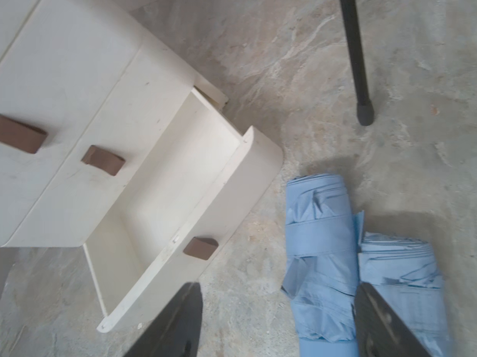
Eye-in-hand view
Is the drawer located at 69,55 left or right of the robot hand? Left
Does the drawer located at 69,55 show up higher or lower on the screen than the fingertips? Higher
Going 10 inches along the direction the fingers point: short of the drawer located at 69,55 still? No
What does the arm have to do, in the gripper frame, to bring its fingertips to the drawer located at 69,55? 7.1 inches to the left, 2.1 inches up and 6.6 inches forward
